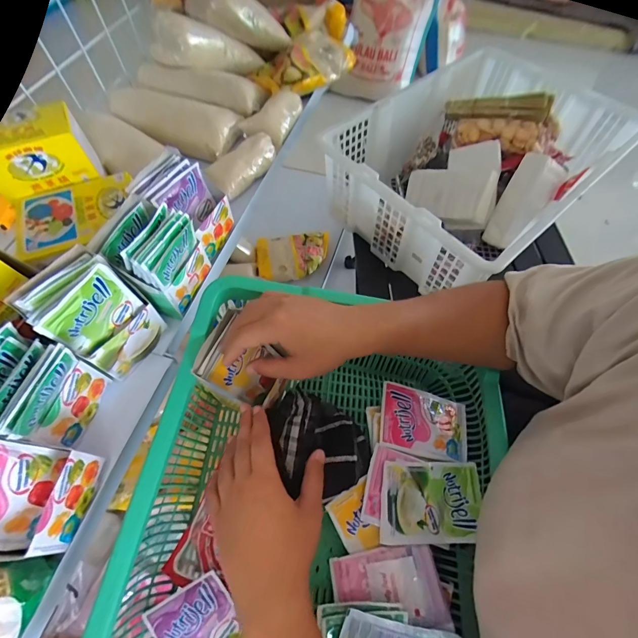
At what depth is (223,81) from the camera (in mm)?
615

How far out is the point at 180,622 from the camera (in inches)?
12.87

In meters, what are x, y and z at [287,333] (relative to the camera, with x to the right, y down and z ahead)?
(-0.027, 0.012, 0.299)

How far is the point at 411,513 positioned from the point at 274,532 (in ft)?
0.56

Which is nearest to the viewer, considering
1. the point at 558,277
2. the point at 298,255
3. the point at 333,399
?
the point at 558,277

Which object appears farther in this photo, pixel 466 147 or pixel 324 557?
pixel 466 147

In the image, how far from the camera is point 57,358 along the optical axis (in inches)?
11.81

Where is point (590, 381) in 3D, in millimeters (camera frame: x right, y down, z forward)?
(187, 43, 238)

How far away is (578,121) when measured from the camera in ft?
2.15

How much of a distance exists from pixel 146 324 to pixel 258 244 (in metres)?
0.66

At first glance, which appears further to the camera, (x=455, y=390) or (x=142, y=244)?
(x=455, y=390)

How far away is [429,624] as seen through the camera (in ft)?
1.07

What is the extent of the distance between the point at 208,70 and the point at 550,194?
63.8cm

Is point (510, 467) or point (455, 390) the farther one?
point (455, 390)

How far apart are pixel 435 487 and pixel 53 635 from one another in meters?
0.66

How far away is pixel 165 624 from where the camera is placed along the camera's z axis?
12.81 inches

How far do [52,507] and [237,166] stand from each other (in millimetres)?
464

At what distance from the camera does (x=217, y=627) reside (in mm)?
330

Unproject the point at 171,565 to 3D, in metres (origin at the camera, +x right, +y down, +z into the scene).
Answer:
(-0.150, 0.251, 0.354)

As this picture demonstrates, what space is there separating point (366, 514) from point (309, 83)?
0.75m

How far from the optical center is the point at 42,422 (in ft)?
1.04

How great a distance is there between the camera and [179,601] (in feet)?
1.07

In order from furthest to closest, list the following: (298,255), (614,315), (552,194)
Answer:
(298,255) > (552,194) > (614,315)
